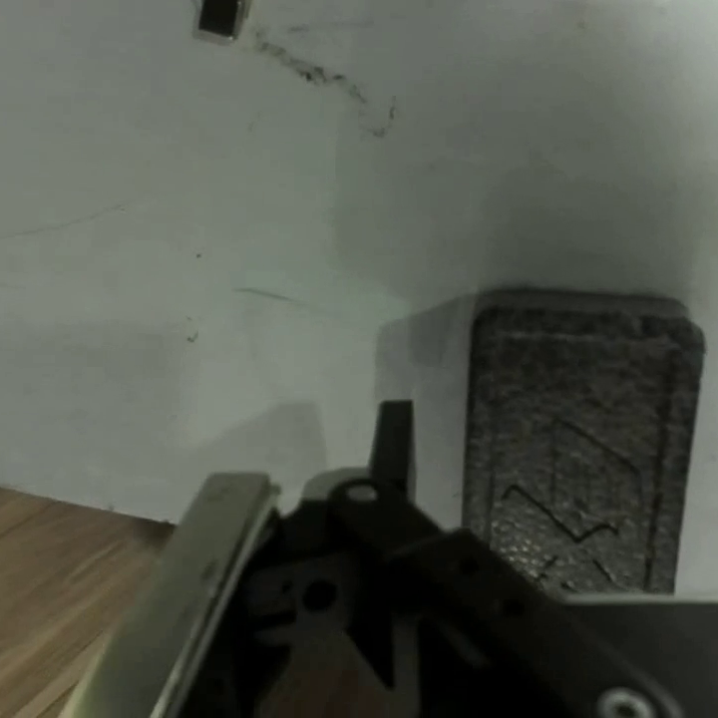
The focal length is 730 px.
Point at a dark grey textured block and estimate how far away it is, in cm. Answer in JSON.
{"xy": [584, 360], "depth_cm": 15.8}
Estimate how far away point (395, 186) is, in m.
0.185
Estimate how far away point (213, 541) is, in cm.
10.2
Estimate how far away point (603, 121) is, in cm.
17.5
